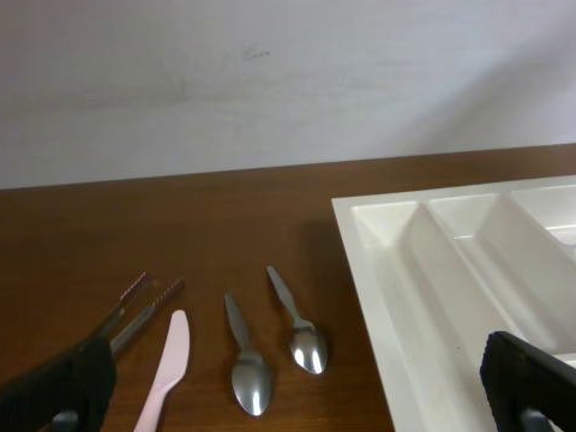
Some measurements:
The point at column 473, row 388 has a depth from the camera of 26 centimeters.
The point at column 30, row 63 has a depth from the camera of 55 centimeters.
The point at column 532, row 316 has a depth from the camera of 31 centimeters.
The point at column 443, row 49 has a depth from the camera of 54 centimeters.
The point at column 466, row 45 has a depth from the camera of 54 centimeters.
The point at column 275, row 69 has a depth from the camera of 55 centimeters.
